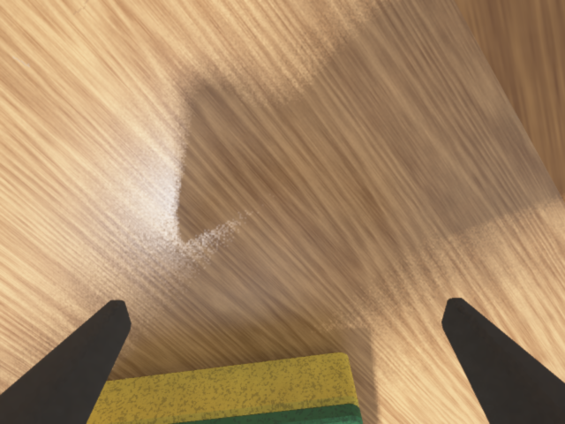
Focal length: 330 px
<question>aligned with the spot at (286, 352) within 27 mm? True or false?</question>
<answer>False.</answer>
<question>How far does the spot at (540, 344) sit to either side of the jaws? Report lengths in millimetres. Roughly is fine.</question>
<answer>Roughly 102 mm to the right for the spot at (540, 344).</answer>
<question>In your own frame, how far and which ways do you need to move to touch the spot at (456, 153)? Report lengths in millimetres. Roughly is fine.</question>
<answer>It needs 53 mm to the right, 34 mm up and 32 mm forward.</answer>
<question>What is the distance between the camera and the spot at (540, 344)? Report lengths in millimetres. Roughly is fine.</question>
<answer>130 mm from the camera.</answer>
